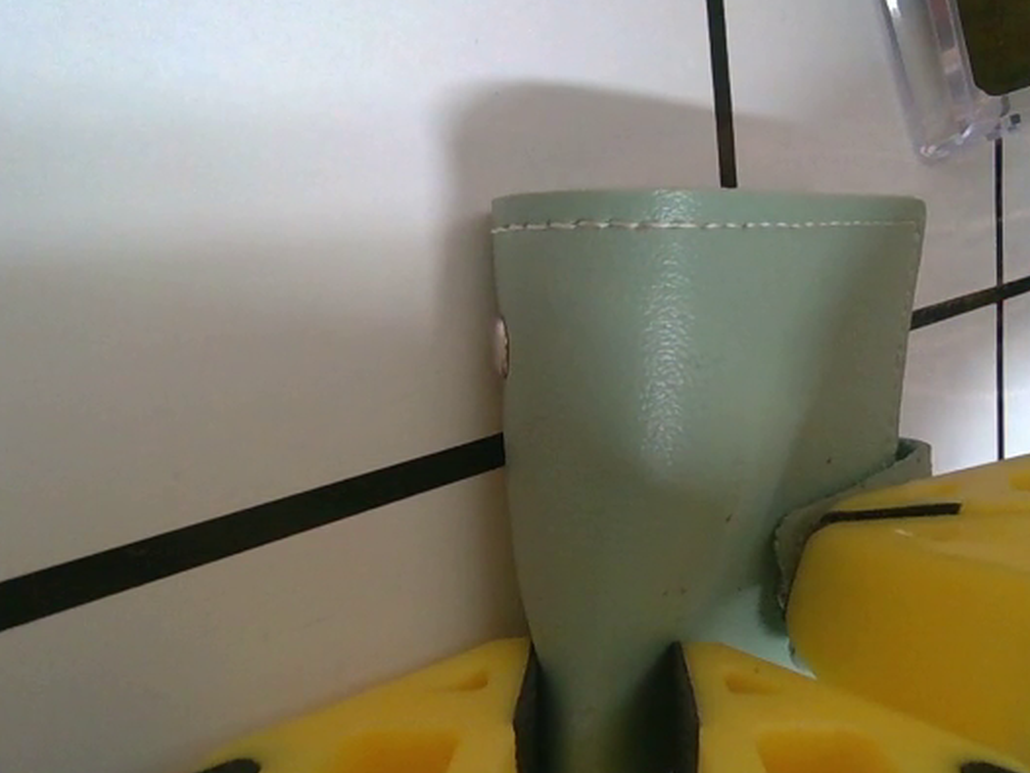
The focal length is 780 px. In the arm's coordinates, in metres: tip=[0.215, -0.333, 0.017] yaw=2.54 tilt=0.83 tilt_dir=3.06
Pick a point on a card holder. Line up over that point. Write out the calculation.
Card holder: at (700, 470)
Going straight down, the gripper lands at: (609, 677)
Error right in the image ~ -0.001 m
Error up in the image ~ 0.027 m
Image right, in the arm's axes = (cos(yaw), sin(yaw)) = (cos(2.54), sin(2.54)) = (-0.824, 0.566)
Image up, in the arm's axes = (-sin(yaw), cos(yaw)) = (-0.566, -0.824)
Move = error right * image right + error up * image up = -0.001 * (-0.824, 0.566) + 0.027 * (-0.566, -0.824) = (-0.014, -0.023) m
Target = tip + move = (0.215, -0.333) + (-0.014, -0.023) = (0.201, -0.356) m
Length of the move = sqrt((-0.014)**2 + (-0.023)**2) = 0.027 m
Already lined up (within 0.02 m)? 0.027 >= 0.02, so no
